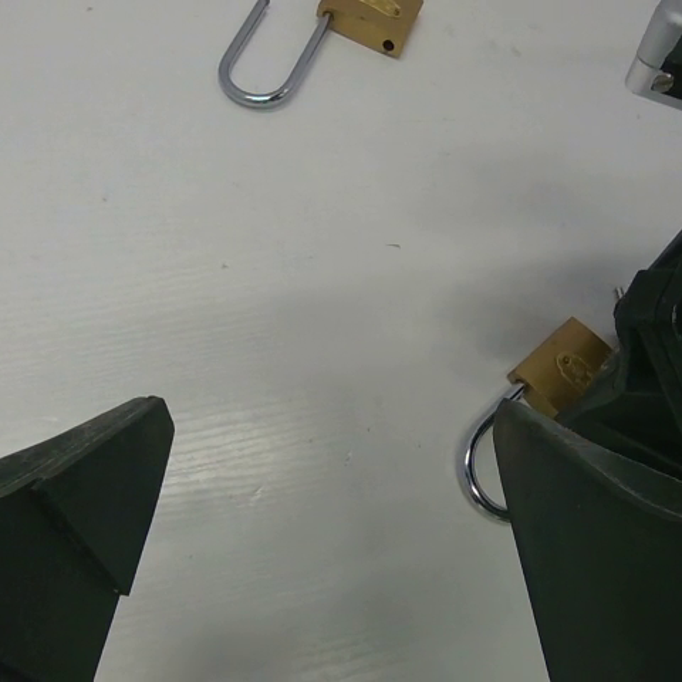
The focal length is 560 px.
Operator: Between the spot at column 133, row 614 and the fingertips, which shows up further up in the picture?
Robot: the fingertips
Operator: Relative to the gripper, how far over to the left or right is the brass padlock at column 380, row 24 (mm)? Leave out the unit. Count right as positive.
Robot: 21
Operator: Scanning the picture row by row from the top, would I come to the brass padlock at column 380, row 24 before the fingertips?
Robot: yes
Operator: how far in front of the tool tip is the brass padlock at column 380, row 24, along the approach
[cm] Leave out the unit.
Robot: 28.1
